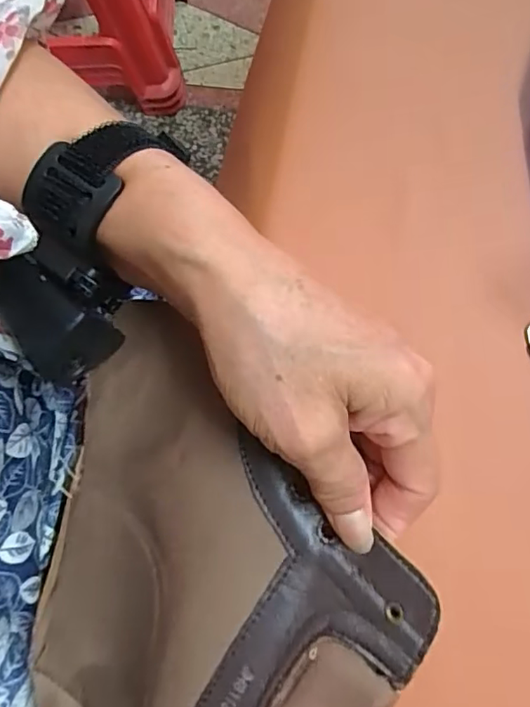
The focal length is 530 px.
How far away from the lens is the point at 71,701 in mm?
268

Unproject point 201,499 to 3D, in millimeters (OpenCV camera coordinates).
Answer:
(-23, 50, 224)

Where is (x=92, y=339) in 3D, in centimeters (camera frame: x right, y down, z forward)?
(-7.3, -1.0, 23.9)

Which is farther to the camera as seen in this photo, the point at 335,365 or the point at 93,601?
the point at 93,601

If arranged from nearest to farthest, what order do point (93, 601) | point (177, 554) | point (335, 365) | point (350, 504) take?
point (335, 365) < point (350, 504) < point (177, 554) < point (93, 601)

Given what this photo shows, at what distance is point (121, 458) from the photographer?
0.816 feet

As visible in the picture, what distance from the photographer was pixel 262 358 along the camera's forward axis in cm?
16.9

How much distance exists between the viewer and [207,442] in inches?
8.80

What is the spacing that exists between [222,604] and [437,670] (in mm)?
88

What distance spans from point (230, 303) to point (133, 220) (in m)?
0.05

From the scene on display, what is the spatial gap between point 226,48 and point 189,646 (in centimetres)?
134.3

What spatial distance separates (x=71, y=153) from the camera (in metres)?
0.19

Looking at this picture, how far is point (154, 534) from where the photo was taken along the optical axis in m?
0.23

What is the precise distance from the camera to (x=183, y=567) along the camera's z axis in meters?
0.23

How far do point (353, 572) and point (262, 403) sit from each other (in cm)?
7.7

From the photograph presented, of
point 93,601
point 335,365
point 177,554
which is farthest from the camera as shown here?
point 93,601

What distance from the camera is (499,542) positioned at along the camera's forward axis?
237 mm

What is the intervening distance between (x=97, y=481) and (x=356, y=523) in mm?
116

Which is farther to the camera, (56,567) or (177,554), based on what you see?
(56,567)

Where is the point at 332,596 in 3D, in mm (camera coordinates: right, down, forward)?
(25, 79, 210)

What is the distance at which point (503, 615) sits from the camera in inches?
9.15
